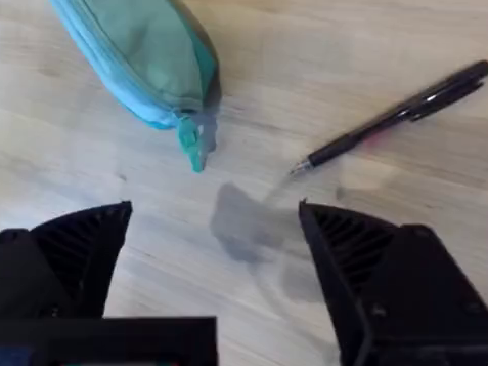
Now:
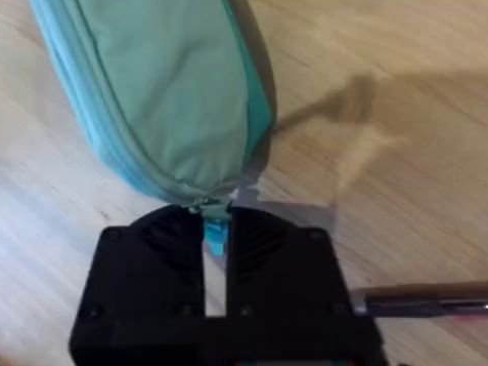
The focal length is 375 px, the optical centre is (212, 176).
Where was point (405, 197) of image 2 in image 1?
[309, 82]
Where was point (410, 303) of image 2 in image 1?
[334, 145]
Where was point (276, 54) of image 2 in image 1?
[207, 26]
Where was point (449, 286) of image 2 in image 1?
[355, 128]
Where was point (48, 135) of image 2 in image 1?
[72, 135]
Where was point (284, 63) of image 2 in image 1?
[214, 29]
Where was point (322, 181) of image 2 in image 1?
[258, 93]
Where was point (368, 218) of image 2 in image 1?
[293, 105]
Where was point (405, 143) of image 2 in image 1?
[297, 49]
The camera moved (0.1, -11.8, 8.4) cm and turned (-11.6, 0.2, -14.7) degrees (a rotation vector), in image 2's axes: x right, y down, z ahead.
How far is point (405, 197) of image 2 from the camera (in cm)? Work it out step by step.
Same point in image 1: (309, 82)
Lens distortion: small
Without the rotation = (309, 82) rotated by (11.6, -0.2, 14.7) degrees = (346, 27)
Shift in y = 27 − 197 = -170 px
Pixels from centre = 27 − 176 = -149 px
Depth = (focal length × move down − pixels from centre × move ahead) / shift = (375 × (-11.8) − (-149) × 8.4) / (-170) = (-4425 − (-1251.6)) / (-170) = -3173.4 / (-170) = 18.7 cm
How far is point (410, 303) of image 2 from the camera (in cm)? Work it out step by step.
Same point in image 1: (334, 145)
Lens distortion: small
Without the rotation = (334, 145) rotated by (11.6, -0.2, 14.7) degrees = (350, 101)
Shift in y = 101 − 303 = -202 px
Pixels from centre = 101 − 176 = -75 px
Depth = (focal length × move down − pixels from centre × move ahead) / shift = (375 × (-11.8) − (-75) × 8.4) / (-202) = (-4425 − (-630)) / (-202) = -3795 / (-202) = 18.8 cm
